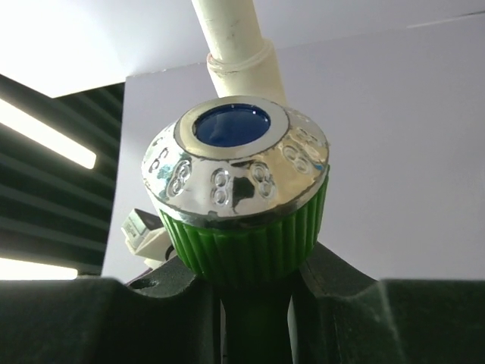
### Scanning the photo from top to bottom, which of the white pipe at x=233, y=34 or the faucet at x=244, y=189 would you reach first?
A: the white pipe
B: the faucet
A

### With depth measured from the camera, does `depth(the faucet at x=244, y=189) < depth(the white pipe at x=233, y=34)` hold?
A: no
B: yes
B

